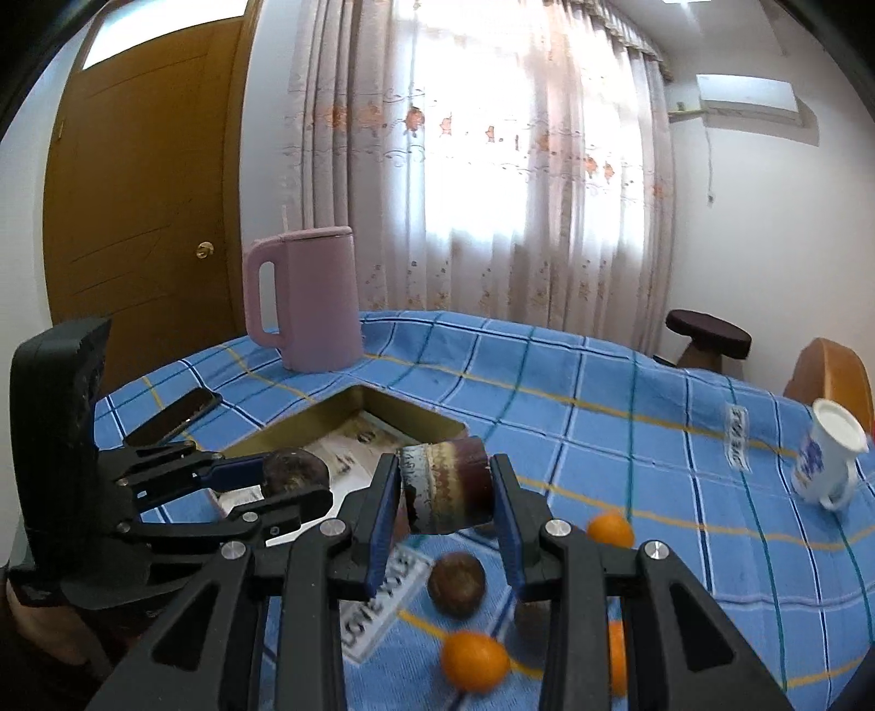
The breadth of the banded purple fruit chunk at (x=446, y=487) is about 2.6 cm.
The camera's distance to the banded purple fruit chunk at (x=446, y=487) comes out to 10.3 cm.
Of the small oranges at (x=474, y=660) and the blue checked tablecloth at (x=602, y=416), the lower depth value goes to the small oranges.
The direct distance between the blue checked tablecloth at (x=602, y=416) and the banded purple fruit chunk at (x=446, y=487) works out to 33.1 cm.
